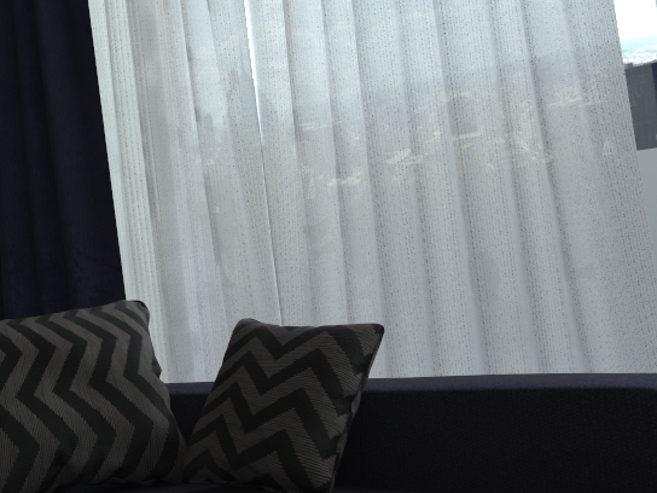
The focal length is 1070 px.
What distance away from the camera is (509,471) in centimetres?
214

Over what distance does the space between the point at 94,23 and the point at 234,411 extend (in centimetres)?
180

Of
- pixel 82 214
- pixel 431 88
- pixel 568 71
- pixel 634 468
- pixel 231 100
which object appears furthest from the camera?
pixel 82 214

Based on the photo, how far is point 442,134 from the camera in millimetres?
2937

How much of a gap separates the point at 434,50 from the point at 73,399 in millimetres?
1347

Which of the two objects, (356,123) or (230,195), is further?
(230,195)

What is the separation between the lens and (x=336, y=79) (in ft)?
10.0

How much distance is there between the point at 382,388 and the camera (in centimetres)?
230

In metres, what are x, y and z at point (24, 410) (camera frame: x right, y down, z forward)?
(-0.67, 0.36, 2.35)

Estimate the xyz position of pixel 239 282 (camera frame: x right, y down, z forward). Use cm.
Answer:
(-28, 11, 331)

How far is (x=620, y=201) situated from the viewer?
2641 millimetres

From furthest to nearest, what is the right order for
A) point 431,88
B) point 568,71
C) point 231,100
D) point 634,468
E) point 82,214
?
1. point 82,214
2. point 231,100
3. point 431,88
4. point 568,71
5. point 634,468

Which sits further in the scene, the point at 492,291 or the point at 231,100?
the point at 231,100

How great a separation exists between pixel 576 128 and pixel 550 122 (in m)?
0.08

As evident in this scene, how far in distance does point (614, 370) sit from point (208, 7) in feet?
5.27

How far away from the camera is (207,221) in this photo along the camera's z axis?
133 inches

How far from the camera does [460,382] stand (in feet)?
7.33

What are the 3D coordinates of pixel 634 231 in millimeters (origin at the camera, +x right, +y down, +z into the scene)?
(733, -39, 2629)

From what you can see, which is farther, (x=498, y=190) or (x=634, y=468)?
(x=498, y=190)

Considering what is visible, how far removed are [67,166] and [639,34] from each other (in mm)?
1904

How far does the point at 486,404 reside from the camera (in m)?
2.16

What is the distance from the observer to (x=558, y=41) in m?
2.73

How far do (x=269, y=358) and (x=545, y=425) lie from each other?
0.60 metres
